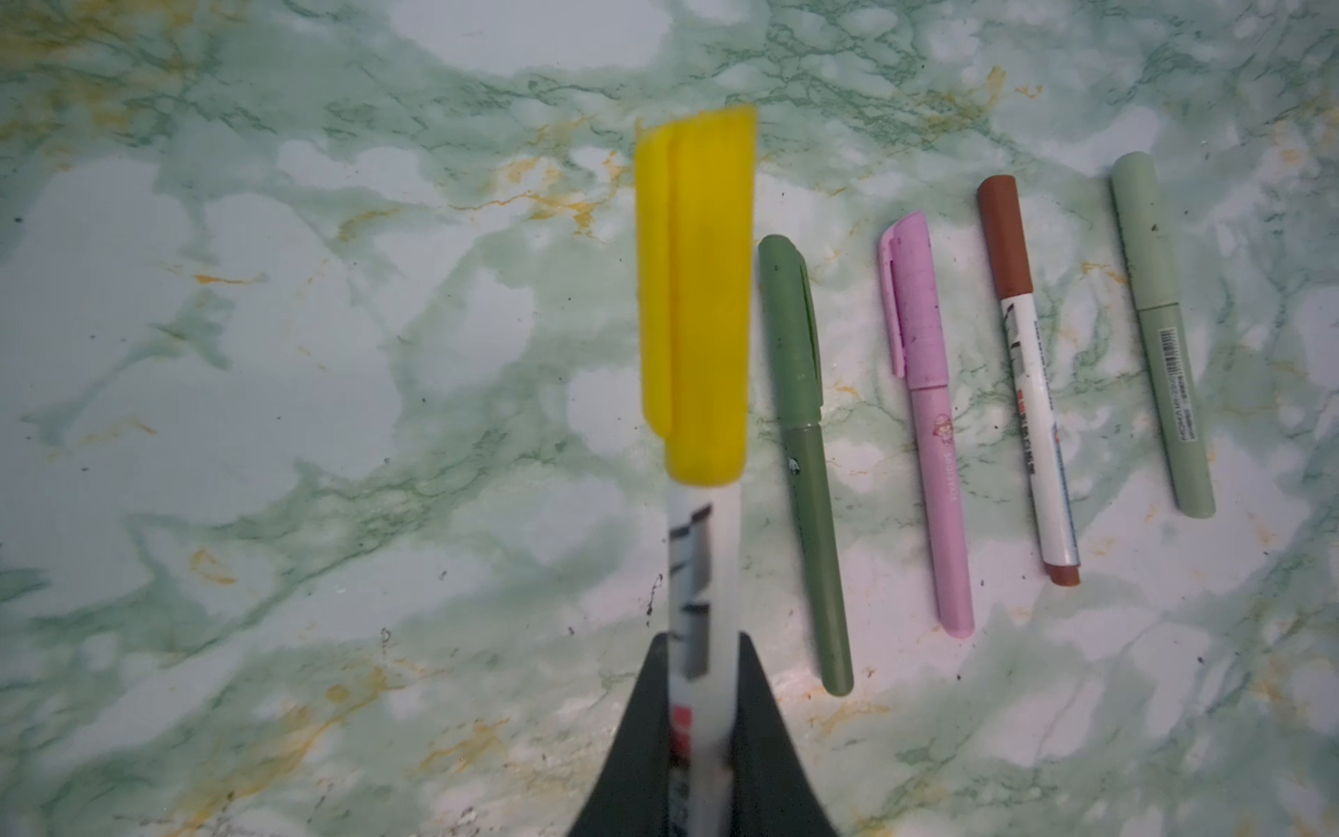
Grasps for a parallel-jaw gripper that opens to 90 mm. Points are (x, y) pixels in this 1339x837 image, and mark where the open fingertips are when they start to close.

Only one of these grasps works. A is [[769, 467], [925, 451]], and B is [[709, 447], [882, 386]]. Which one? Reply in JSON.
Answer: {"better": "B", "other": "blocked"}

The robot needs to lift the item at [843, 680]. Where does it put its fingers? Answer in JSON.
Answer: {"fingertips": [[752, 473], [845, 454]]}

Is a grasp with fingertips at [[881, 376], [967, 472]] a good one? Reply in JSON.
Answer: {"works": false, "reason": "slips"}

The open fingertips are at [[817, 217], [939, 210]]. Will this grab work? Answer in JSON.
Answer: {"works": false, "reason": "slips"}

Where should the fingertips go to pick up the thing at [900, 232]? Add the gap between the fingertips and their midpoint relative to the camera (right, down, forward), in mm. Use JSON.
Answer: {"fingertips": [[884, 431], [962, 418]], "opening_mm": 32, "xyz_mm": [79, 12, 166]}

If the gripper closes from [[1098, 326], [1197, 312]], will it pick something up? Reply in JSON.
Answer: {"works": true}

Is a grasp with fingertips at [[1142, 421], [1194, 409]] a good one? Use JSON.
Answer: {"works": true}

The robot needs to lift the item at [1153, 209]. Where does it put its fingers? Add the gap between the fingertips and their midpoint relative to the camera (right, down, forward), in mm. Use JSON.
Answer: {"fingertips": [[1103, 331], [1196, 326]], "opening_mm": 49, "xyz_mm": [184, -22, 191]}

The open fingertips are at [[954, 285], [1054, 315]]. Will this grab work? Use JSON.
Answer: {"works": true}

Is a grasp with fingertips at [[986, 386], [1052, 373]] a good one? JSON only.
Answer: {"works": true}

